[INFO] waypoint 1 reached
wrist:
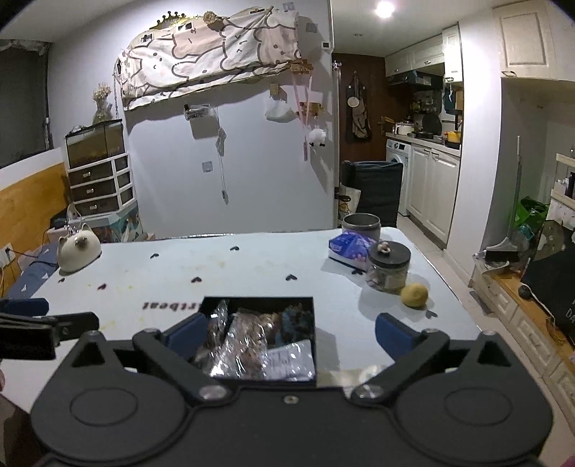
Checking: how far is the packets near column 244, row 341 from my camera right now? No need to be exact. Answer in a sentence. The camera is separated from the packets near column 244, row 341 by 38 cm.
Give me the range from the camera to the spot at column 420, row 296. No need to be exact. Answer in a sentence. The estimated depth of the spot at column 420, row 296 from the camera is 49 cm.
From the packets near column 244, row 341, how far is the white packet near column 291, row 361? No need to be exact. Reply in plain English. Straight-line distance, the packets near column 244, row 341 to the white packet near column 291, row 361: 8 cm.
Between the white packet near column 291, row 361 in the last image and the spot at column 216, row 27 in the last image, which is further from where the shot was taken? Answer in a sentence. When the spot at column 216, row 27 in the last image and the white packet near column 291, row 361 in the last image are compared by camera distance, the farther is the spot at column 216, row 27 in the last image.
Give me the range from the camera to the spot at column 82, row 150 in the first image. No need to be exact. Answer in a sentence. From the lens, the spot at column 82, row 150 in the first image is about 102 cm away.
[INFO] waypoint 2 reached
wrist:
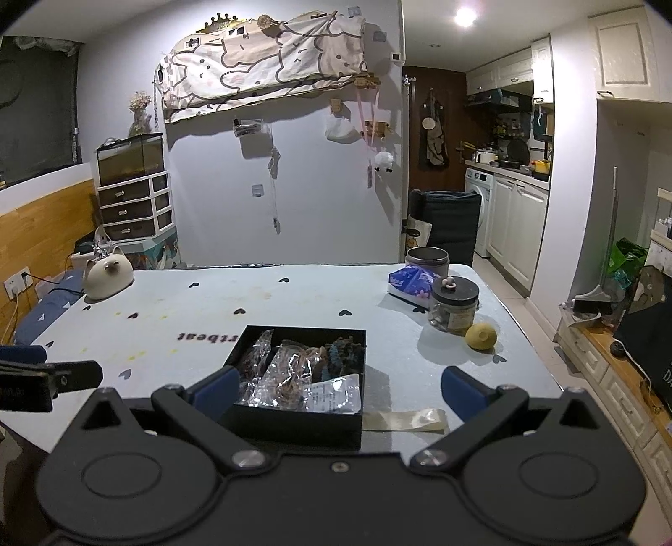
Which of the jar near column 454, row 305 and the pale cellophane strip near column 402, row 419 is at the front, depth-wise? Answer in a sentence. Between the jar near column 454, row 305 and the pale cellophane strip near column 402, row 419, the lens is nearest to the pale cellophane strip.
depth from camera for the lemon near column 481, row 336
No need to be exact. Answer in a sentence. The lemon near column 481, row 336 sits 51 cm from the camera.
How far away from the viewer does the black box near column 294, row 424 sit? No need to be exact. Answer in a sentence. Seen from the camera, the black box near column 294, row 424 lies at a depth of 34 cm.
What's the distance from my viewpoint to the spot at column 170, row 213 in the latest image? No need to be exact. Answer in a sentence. Relative to the camera, the spot at column 170, row 213 in the latest image sits at a depth of 137 cm.
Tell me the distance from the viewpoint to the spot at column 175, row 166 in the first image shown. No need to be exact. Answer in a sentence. The picture puts the spot at column 175, row 166 in the first image shown at a depth of 130 cm.
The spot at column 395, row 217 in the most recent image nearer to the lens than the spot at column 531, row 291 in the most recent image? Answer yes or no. yes
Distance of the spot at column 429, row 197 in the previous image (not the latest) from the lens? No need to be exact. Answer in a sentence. Seen from the camera, the spot at column 429, row 197 in the previous image (not the latest) lies at a depth of 223 cm.
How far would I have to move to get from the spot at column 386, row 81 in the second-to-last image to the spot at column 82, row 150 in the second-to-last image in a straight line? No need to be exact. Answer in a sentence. The spot at column 82, row 150 in the second-to-last image lies at a distance from the spot at column 386, row 81 in the second-to-last image of about 333 cm.
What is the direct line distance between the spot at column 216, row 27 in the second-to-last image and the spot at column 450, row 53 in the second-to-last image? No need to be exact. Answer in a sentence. The distance separating the spot at column 216, row 27 in the second-to-last image and the spot at column 450, row 53 in the second-to-last image is roughly 172 cm.
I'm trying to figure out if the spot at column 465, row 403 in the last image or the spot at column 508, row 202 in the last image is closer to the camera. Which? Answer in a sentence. Depth-wise, of the spot at column 465, row 403 in the last image and the spot at column 508, row 202 in the last image, the nearer is the spot at column 465, row 403 in the last image.
